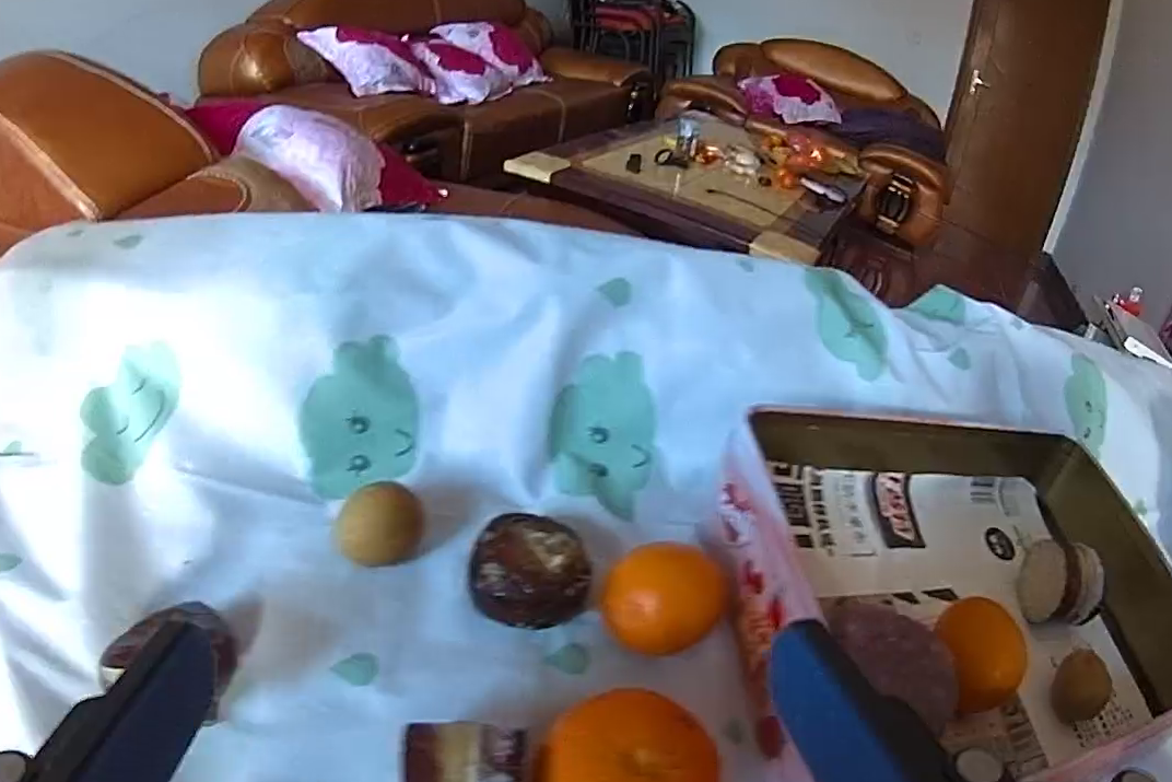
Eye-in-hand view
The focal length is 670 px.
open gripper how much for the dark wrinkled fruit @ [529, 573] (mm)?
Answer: 37 mm
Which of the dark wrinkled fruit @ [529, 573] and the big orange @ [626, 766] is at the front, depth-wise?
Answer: The big orange
